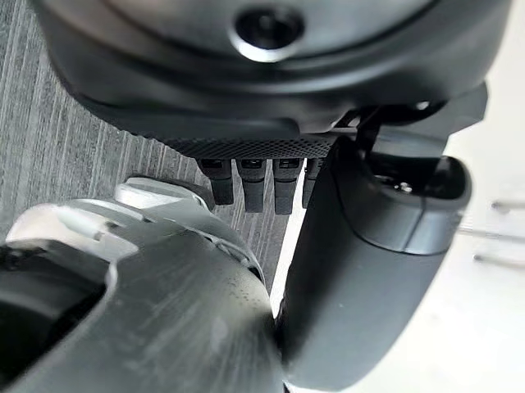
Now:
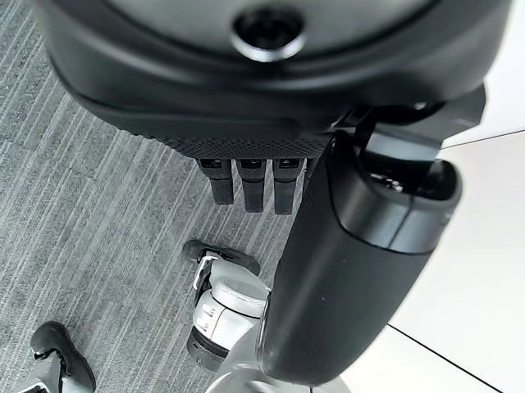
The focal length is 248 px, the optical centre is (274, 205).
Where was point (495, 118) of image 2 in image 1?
out of view
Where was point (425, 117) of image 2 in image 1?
on the gripper
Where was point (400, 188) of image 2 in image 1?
on the gripper
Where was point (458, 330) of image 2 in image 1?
hidden
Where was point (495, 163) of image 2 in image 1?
hidden
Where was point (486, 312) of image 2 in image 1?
hidden
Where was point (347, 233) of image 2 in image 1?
on the gripper
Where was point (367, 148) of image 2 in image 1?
on the gripper
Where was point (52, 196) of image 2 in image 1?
out of view
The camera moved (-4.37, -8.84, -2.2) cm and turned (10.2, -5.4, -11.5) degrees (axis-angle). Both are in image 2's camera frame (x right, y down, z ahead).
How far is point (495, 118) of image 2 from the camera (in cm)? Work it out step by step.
In image 1: out of view, so can't triangulate
Estimated depth ~ 39.8 cm
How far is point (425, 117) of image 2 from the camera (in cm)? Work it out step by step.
In image 1: it moves with the camera, so can't triangulate
Estimated depth ~ 5.7 cm
